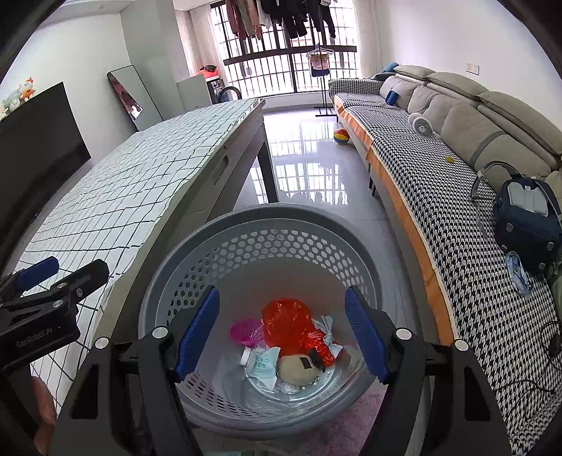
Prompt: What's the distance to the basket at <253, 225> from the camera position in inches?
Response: 11.5 inches.

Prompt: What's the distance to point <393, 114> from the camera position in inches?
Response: 54.0 inches.

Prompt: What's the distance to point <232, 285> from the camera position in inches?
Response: 13.1 inches.

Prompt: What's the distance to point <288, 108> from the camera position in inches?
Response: 128.5 inches.

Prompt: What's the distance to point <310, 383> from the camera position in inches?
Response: 12.2 inches.

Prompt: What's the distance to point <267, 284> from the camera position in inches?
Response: 13.7 inches.

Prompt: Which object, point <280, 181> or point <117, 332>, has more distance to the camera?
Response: Point <280, 181>.

